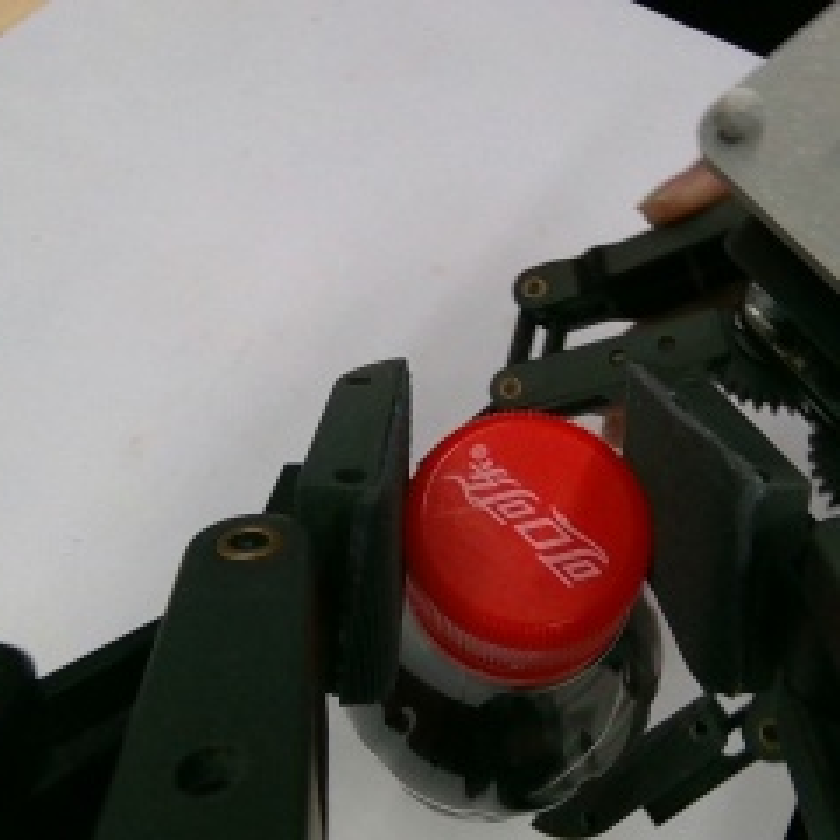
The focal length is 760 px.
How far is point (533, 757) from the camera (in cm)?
12.1
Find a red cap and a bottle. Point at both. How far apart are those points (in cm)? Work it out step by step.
Red cap: at (530, 516), depth ~ 9.6 cm
Bottle: at (488, 750), depth ~ 12.1 cm
Difference across the image ~ 4.1 cm
Depth difference = 12.1 - 9.6 = 2.5 cm
Straight-line distance = sqrt(difference across the image**2 + depth difference**2) = sqrt(4.1**2 + 2.5**2) = 4.8 cm
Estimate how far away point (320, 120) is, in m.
0.389
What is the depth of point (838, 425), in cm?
13.8
